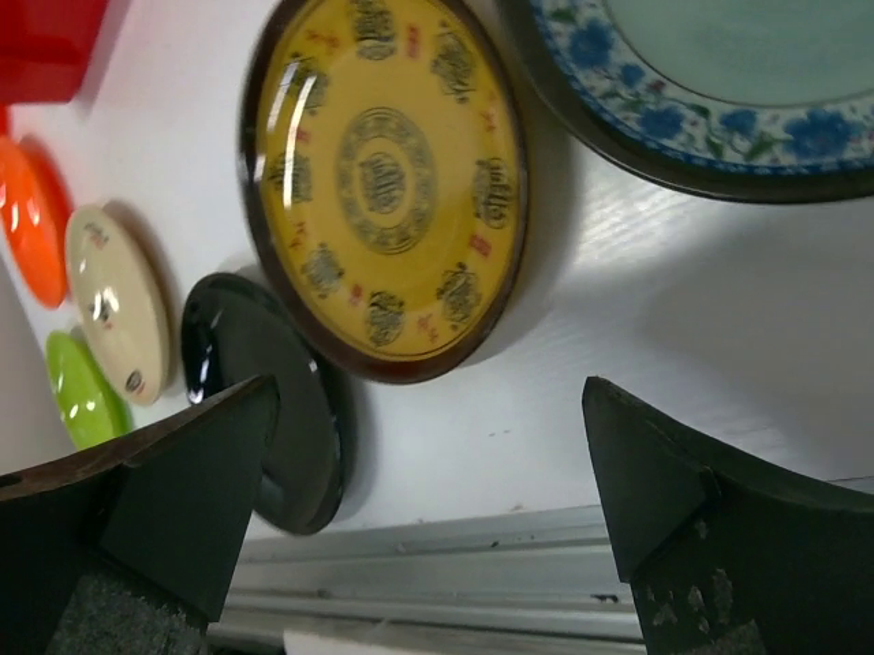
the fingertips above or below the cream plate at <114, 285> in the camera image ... Below.
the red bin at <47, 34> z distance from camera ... 30.8 centimeters.
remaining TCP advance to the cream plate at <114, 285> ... 20.5 centimeters.
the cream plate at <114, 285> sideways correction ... Left 25.6 centimeters.
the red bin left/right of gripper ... Left.
